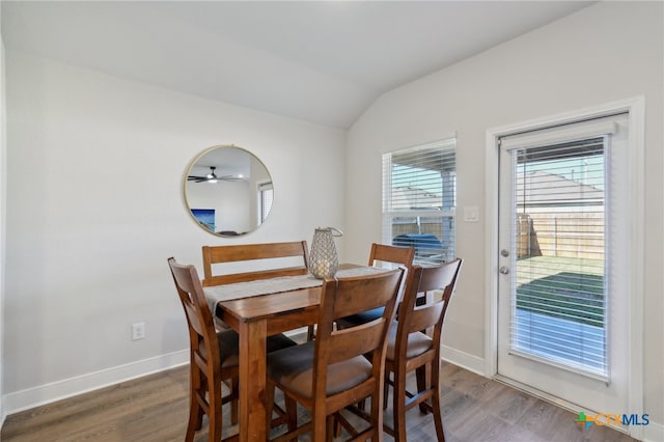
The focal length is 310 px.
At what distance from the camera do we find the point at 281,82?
9.23 ft

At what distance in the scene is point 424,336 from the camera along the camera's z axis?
5.76 feet

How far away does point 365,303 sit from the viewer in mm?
1195

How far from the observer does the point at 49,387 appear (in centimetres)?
207

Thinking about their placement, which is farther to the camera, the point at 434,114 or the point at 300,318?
the point at 434,114

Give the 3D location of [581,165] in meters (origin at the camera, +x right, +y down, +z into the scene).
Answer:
(1.63, -0.36, 2.01)

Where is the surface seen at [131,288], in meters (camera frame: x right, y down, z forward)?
(-1.56, 0.53, 2.39)

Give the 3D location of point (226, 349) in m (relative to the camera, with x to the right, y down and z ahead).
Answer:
(-0.53, 0.65, 1.56)

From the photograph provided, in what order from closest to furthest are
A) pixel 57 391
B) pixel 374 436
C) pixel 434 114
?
pixel 374 436
pixel 57 391
pixel 434 114

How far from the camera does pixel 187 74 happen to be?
2.47m

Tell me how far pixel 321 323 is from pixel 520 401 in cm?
186

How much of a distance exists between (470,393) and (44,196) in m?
3.23

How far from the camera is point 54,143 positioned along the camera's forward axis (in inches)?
82.5

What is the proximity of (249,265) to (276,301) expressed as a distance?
1.63m

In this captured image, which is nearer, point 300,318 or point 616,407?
point 300,318

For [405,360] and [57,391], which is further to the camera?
[57,391]

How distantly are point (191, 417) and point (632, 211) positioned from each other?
8.75ft

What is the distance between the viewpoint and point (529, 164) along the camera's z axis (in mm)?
2250

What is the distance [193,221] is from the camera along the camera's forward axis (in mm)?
2664

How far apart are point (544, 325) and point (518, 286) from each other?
0.98ft

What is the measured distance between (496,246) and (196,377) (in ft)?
7.28

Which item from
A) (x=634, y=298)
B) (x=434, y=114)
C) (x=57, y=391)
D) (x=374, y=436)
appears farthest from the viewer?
(x=434, y=114)

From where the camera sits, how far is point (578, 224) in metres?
2.03
